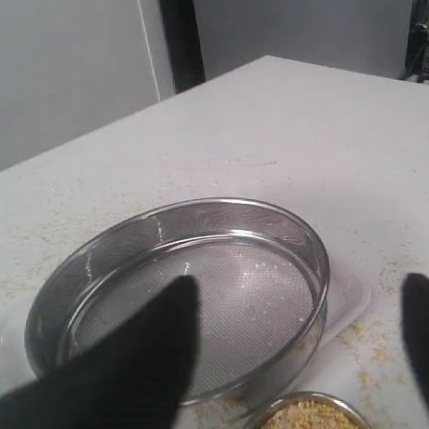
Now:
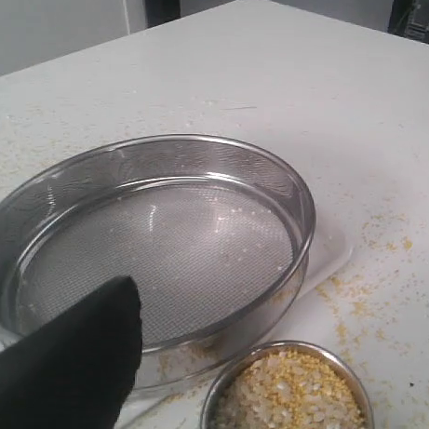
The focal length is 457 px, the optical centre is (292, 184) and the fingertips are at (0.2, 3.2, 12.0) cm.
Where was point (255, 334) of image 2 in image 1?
[281, 383]
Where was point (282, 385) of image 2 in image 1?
out of view
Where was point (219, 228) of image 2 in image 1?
[245, 283]
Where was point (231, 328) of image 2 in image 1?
[258, 380]
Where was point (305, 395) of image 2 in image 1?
out of view
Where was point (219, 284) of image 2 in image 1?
[246, 337]
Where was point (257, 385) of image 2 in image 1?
out of view
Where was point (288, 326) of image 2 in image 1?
[311, 374]
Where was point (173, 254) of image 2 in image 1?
[204, 310]
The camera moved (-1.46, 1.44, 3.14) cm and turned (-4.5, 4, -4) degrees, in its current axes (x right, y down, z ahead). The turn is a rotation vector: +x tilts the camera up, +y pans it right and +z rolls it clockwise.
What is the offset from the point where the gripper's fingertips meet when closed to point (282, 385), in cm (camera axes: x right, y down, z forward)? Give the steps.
Same point in image 1: out of view, so can't triangulate
Depth by eye: about 19.9 cm
Right of the camera = (x - centre x) * depth / focal length = (282 - 292) * 19.9 / 457 = -0.4 cm
Down from the camera = (y - centre y) * depth / focal length = (385 - 184) * 19.9 / 457 = 8.8 cm
Offset = (right, down, depth) - fingertips = (-0.4, 8.8, 19.9) - (0.2, 3.2, 12.0) = (-0.6, 5.6, 7.9) cm
Is that point where the fingertips would close? no
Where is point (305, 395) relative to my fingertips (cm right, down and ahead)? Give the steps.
Same point in image 1: out of view, so can't triangulate
Depth by eye: about 19.5 cm
Right of the camera = (x - centre x) * depth / focal length = (305 - 292) * 19.5 / 457 = 0.6 cm
Down from the camera = (y - centre y) * depth / focal length = (395 - 184) * 19.5 / 457 = 9.0 cm
Offset = (right, down, depth) - fingertips = (0.6, 9.0, 19.5) - (0.2, 3.2, 12.0) = (0.4, 5.8, 7.5) cm
Is that point where the fingertips would close? no
